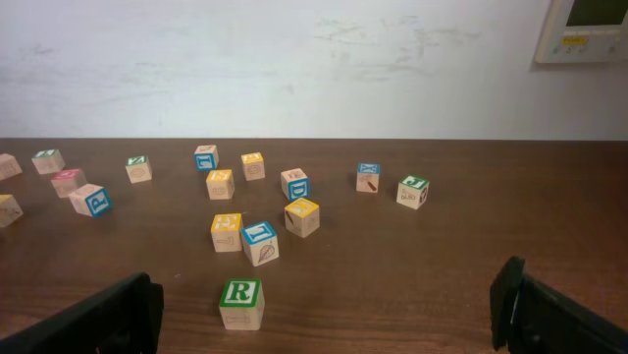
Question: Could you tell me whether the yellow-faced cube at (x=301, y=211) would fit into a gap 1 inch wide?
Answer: no

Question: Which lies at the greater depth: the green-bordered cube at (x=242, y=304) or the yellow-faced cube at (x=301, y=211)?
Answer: the yellow-faced cube

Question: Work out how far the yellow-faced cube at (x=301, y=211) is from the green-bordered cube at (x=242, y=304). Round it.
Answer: 0.13 metres

